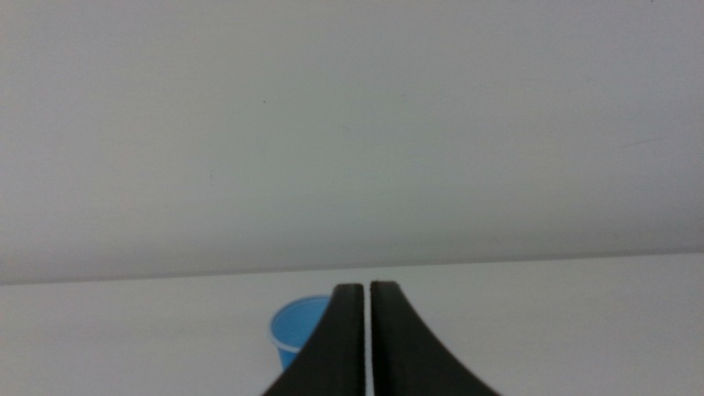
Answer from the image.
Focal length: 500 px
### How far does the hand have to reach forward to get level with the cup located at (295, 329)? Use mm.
roughly 236 mm

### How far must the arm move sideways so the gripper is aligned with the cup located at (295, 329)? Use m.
left by 0.051 m

